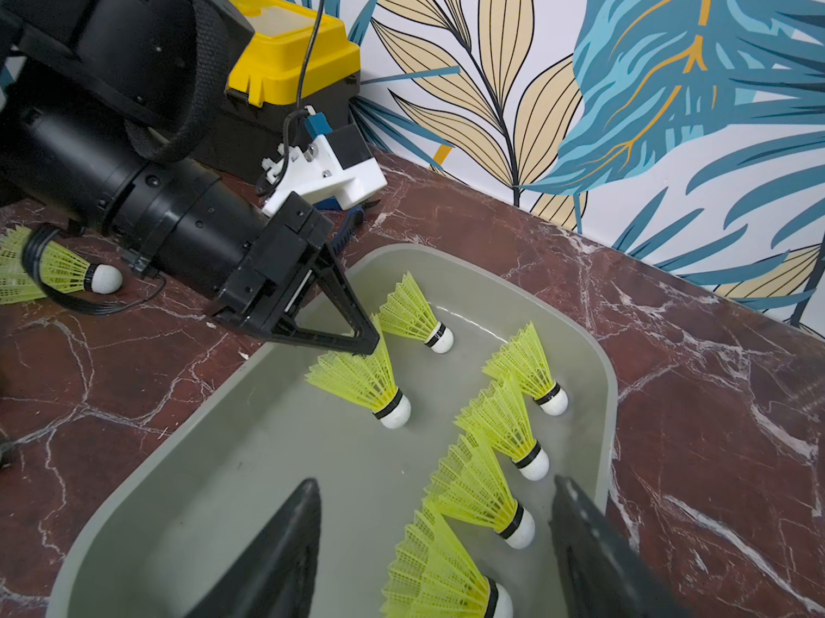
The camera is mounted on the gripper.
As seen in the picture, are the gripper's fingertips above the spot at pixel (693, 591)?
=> Yes.
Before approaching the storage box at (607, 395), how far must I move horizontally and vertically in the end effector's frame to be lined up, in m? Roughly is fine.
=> 0.14 m right, then 0.12 m down.
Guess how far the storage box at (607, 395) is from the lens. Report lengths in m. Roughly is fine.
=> 0.30 m.
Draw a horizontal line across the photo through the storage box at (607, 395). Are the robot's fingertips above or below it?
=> Below.
